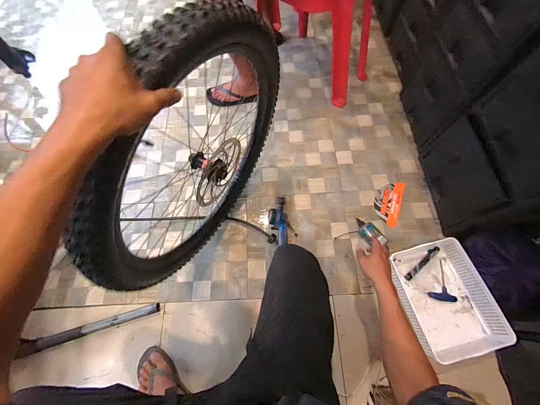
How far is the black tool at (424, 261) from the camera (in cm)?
85.4
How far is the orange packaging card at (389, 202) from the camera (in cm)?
96.9
